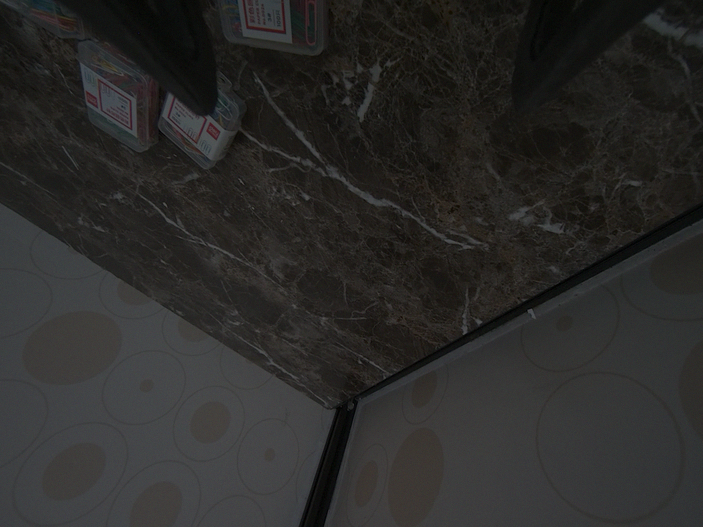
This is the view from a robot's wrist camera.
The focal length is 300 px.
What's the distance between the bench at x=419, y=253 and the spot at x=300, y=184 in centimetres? Measured point to point, the bench at x=419, y=253 and the spot at x=300, y=184 are 13.2 cm apart.
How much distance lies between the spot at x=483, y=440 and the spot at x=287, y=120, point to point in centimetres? Taking depth into account, the spot at x=483, y=440 and the spot at x=287, y=120 are 36.0 cm apart.
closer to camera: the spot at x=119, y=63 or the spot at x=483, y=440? Between the spot at x=119, y=63 and the spot at x=483, y=440, the lens is nearest to the spot at x=119, y=63.
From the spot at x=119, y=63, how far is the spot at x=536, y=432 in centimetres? The spot at x=536, y=432 lies at a distance from the spot at x=119, y=63 of about 47.6 cm.
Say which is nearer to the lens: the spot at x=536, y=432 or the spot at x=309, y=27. Between the spot at x=536, y=432 and the spot at x=309, y=27, the one closer to the camera is the spot at x=309, y=27.
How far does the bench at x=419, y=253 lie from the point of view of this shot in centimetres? The camera is separated from the bench at x=419, y=253 by 28.9 cm.
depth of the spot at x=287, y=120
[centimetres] The camera sees the spot at x=287, y=120 at a depth of 25.1 cm.
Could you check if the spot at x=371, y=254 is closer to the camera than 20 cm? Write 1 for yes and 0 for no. 0
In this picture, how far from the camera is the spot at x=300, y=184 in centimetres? The spot at x=300, y=184 has a depth from the camera of 28.5 cm.
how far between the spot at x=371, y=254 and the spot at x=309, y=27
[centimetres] Going straight from the spot at x=371, y=254 to the spot at x=309, y=27 covers 18.4 cm.
